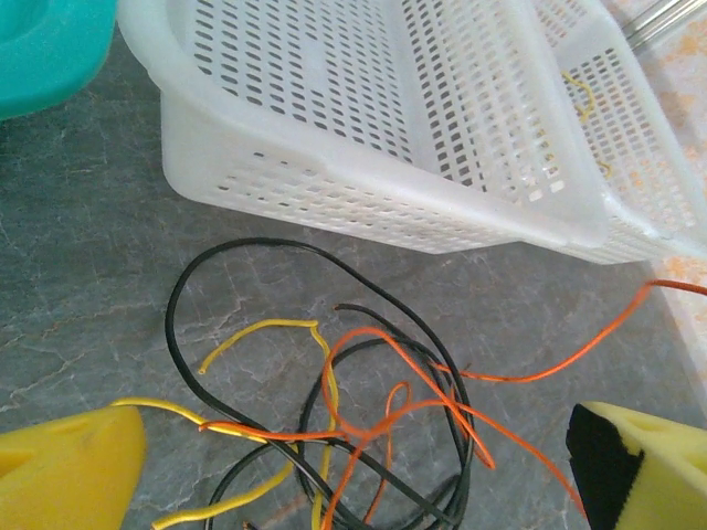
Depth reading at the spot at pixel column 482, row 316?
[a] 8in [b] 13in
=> [b]
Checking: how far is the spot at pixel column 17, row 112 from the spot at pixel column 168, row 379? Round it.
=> 5in.
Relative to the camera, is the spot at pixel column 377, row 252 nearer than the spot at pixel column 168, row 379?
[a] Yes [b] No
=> [b]
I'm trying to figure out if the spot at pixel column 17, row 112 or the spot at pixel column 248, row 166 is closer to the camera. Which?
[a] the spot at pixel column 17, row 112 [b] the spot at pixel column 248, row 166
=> [a]
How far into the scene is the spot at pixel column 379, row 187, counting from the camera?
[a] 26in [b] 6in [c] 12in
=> [b]
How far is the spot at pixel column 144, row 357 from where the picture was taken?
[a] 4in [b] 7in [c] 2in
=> [b]
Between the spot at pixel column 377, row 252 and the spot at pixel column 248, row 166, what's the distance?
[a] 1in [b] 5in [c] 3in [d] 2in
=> [b]
